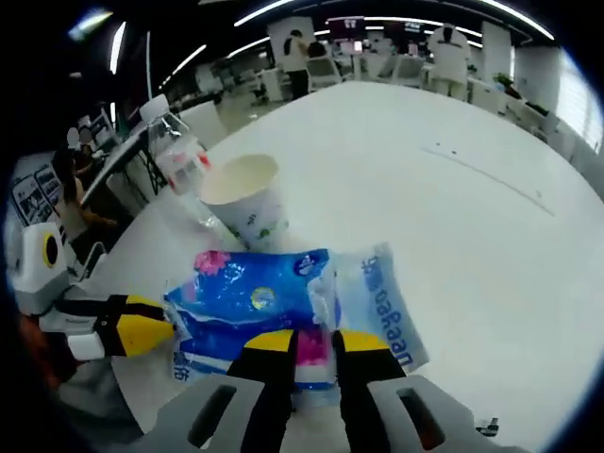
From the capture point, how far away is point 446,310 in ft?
0.433

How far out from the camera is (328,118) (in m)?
0.414

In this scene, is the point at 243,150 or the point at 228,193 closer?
the point at 228,193

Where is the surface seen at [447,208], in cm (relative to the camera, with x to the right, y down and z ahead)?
(16.3, -3.3, 19.7)

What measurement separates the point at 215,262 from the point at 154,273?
143 millimetres

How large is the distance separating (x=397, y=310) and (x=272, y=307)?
0.276ft

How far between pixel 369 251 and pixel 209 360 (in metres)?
0.166

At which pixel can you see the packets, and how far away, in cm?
(250,297), 13.4 cm

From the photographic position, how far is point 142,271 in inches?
8.56

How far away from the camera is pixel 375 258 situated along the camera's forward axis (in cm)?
15.6

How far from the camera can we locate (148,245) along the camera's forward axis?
0.250 metres

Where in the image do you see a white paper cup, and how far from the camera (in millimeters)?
[243, 198], 131 millimeters

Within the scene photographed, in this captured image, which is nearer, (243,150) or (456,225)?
(456,225)

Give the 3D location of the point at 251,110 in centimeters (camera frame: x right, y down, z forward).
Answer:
(-111.4, -232.5, 308.2)

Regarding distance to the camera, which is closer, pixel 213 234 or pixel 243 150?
pixel 213 234

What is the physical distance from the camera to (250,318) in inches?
4.91

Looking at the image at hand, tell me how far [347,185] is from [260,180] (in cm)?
13.2

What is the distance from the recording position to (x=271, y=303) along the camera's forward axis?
0.128 metres

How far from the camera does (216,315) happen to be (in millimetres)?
127

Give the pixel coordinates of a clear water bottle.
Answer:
(174, 151)
